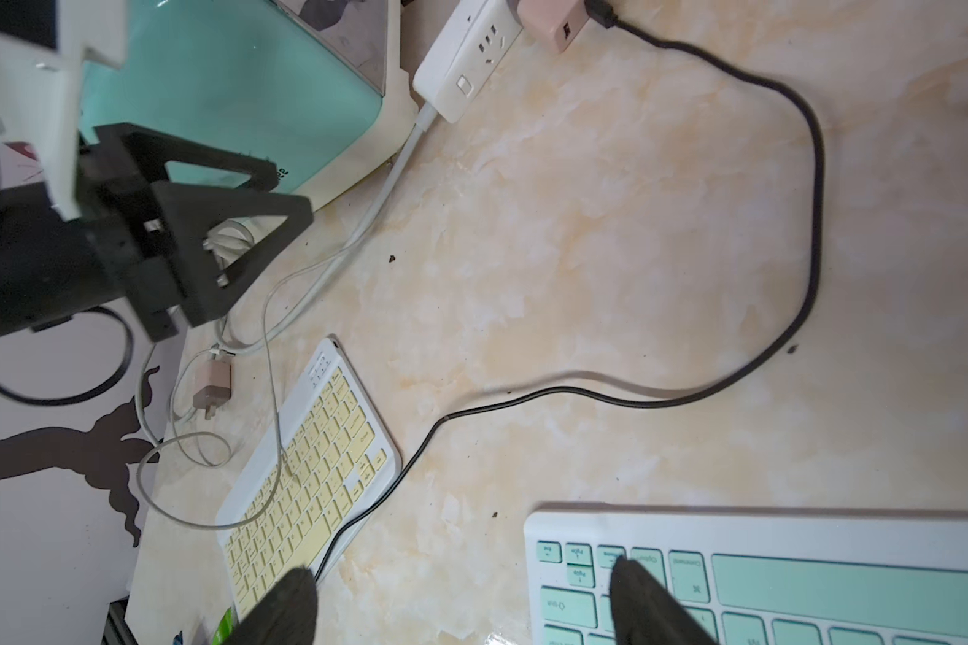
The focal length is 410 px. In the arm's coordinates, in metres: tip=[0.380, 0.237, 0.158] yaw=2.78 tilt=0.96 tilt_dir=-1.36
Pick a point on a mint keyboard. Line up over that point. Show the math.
Mint keyboard: pixel (809, 625)
Spot straight below the gripper: (635, 538)
Offset right in the image ≈ 0.061 m
Offset up in the image ≈ -0.025 m
Image right, in the arm's axes = (cos(yaw), sin(yaw)) = (cos(2.78), sin(2.78)) = (-0.935, 0.354)
Image up, in the arm's axes = (-sin(yaw), cos(yaw)) = (-0.354, -0.935)
Move = offset right · image right + offset up · image up = 0.061 · (-0.935, 0.354) + (-0.025) · (-0.354, -0.935) = (-0.048, 0.045) m
Target = tip + move = (0.380, 0.237) + (-0.048, 0.045) = (0.332, 0.282) m
Distance to move = √((-0.048)² + 0.045²) = 0.066 m
Lined up already (within 0.02 m)? 0.066 ≥ 0.02, so no
